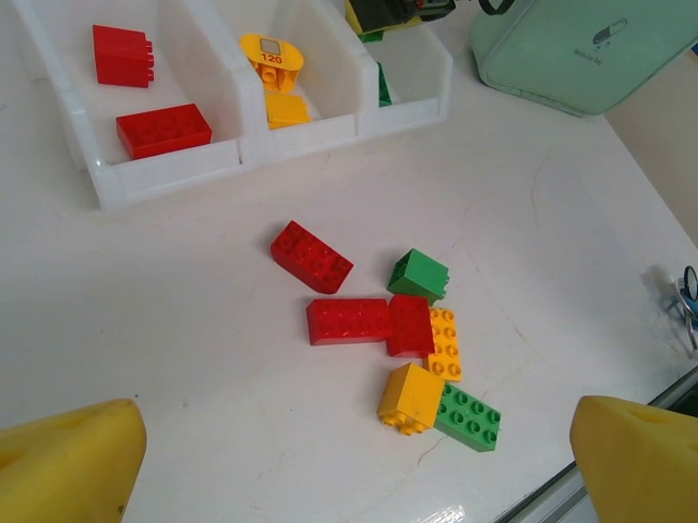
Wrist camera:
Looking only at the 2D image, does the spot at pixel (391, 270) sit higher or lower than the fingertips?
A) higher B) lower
A)
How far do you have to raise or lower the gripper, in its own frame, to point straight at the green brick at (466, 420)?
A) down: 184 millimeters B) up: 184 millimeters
A)
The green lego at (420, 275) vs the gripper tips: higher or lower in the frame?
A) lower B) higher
B)
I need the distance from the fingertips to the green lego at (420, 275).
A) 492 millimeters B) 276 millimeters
B)
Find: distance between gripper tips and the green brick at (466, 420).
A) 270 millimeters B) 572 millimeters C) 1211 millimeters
A)
